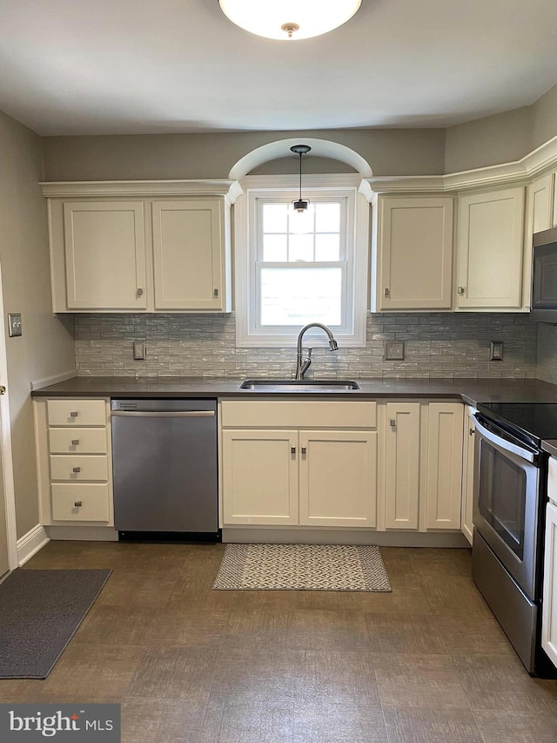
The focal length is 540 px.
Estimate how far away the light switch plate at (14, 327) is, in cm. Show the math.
Edges: (14, 313), (15, 337)
Real size ≈ 13.1 cm
Size in pixels = √((15 - 14)² + (337 - 313)²) = 24 px
Distance = focal length × real size / size in pixels = 540 × 13.1 / 24 = 294.8 cm
